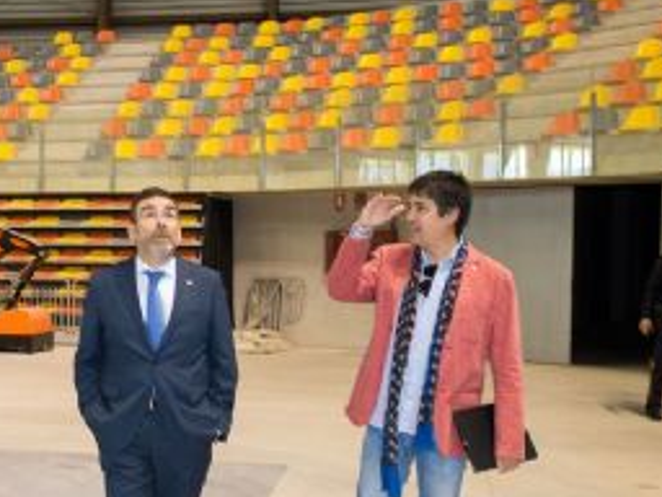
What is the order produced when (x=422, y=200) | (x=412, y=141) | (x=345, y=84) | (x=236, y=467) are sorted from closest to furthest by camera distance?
(x=422, y=200)
(x=236, y=467)
(x=412, y=141)
(x=345, y=84)

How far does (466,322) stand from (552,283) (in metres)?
10.6

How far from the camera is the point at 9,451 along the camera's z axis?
673 centimetres

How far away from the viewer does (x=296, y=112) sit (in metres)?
15.7

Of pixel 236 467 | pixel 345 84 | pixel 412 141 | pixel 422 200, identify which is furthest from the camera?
pixel 345 84

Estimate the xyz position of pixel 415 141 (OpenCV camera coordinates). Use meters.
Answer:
(0.95, -1.25, 13.66)

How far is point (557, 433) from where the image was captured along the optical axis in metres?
8.24

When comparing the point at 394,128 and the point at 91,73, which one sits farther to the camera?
the point at 91,73

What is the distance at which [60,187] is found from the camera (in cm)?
1529

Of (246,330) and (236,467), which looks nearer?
(236,467)

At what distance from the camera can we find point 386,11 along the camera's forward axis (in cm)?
1886

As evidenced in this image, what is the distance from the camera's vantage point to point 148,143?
15.3m

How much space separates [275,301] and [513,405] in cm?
1201

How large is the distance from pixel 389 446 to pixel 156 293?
84 cm

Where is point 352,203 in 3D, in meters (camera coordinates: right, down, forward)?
(0.26, -0.59, 15.14)

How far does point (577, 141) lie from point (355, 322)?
12.9ft

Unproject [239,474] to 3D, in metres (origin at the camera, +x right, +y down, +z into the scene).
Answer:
(-0.52, 1.29, 6.33)

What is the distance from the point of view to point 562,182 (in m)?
13.7

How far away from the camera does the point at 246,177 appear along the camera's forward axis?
14.6m

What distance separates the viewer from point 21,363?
11965mm

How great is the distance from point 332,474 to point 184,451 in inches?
132

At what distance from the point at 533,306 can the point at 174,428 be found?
11089mm

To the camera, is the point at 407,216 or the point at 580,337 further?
the point at 580,337
